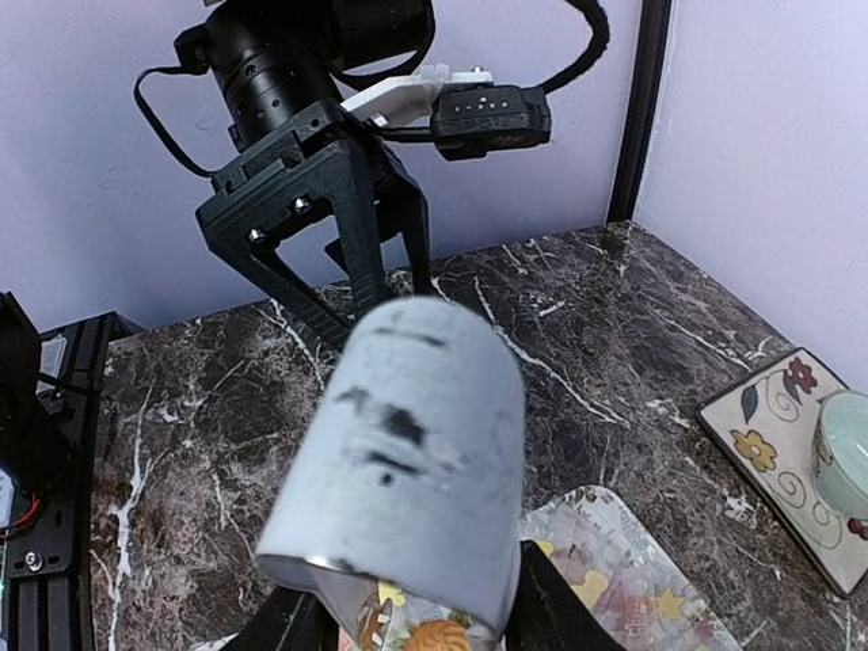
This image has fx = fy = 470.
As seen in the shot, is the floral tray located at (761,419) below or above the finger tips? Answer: above
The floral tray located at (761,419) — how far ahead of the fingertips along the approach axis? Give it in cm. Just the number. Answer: 20.3
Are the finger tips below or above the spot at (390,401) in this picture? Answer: below
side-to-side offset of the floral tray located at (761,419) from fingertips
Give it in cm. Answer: right by 30.1
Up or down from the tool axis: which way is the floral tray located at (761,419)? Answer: down
